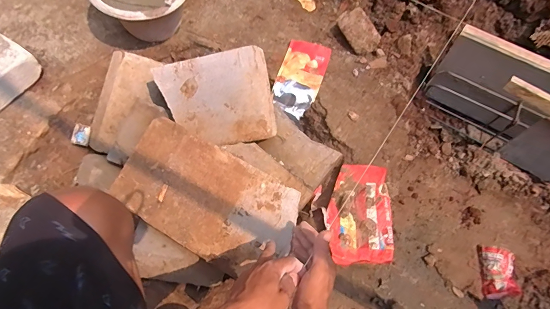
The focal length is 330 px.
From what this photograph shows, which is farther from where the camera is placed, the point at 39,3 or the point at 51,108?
the point at 39,3

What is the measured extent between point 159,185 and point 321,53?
53.7 centimetres

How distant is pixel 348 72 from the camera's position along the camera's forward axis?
2.874ft

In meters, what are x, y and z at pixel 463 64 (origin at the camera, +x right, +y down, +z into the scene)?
(0.476, -0.228, 0.842)

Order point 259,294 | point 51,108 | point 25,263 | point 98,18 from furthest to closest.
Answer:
point 98,18
point 51,108
point 259,294
point 25,263

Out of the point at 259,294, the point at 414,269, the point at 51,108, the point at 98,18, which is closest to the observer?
the point at 259,294

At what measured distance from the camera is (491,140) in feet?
3.012

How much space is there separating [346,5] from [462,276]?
28.61 inches

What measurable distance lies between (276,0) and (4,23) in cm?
72.3

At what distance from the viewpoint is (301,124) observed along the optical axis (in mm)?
887

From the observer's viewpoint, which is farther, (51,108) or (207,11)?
(207,11)

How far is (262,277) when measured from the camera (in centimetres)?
44.8

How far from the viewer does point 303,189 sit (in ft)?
2.287

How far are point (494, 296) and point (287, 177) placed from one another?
0.456 meters

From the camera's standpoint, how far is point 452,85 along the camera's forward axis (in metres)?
0.885

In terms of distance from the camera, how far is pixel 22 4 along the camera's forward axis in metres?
0.908

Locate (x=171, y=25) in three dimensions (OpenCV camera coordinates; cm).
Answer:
(-28.9, -35.9, 92.8)

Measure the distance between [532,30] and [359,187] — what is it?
1.987ft

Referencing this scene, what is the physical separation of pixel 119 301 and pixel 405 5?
905 mm

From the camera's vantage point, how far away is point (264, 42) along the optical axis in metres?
0.915

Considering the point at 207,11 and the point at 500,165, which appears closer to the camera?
the point at 500,165

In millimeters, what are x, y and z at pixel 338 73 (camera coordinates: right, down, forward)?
(166, -213, 876)

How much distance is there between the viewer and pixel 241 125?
0.721 meters
